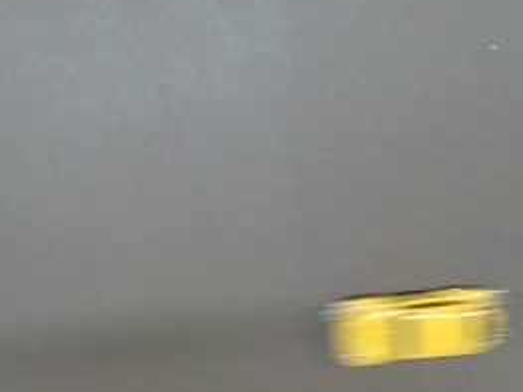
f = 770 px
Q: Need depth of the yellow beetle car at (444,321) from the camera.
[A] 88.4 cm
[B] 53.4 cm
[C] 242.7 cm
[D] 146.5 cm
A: [B]
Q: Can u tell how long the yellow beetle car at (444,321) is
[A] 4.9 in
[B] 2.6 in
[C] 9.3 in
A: [A]
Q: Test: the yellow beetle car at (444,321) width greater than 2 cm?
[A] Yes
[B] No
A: [A]
